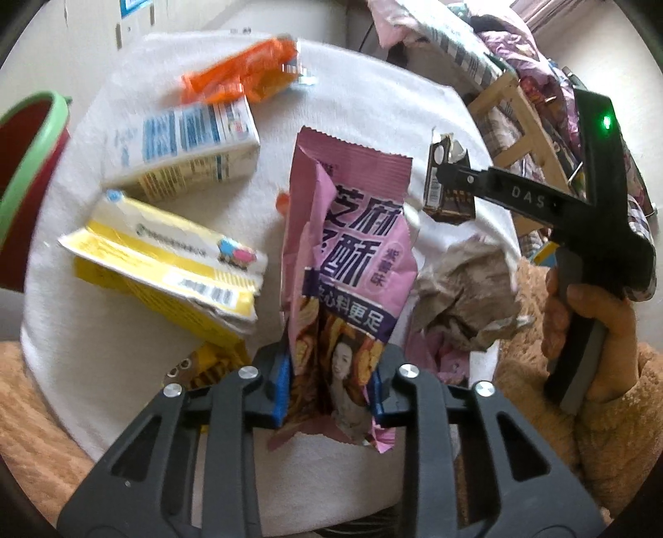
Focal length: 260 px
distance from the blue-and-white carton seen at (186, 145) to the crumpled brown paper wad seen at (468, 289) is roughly 19 centimeters
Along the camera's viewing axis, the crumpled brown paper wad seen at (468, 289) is 13 centimeters out.
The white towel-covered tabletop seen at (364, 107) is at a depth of 24 centimeters.
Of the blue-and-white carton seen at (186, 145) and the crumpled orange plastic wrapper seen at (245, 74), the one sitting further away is the crumpled orange plastic wrapper.
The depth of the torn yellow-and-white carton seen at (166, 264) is 11 centimeters.
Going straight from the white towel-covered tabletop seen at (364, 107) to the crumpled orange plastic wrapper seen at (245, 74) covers 14 centimeters.
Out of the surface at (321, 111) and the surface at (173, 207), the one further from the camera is the surface at (321, 111).
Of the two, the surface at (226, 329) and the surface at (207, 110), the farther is the surface at (207, 110).
